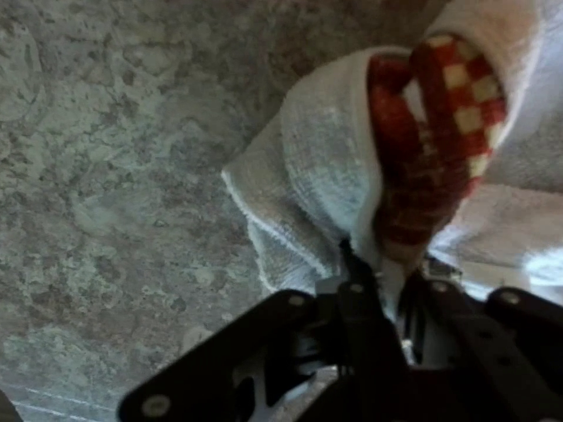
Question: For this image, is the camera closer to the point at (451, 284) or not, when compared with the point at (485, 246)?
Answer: Yes

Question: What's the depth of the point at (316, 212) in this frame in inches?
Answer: 6.0 inches

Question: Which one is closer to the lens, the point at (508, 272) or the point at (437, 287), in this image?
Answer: The point at (437, 287)

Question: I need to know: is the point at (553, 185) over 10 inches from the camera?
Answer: No

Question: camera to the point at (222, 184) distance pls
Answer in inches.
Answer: 7.9 inches

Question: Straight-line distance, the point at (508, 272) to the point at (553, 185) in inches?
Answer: 1.6 inches

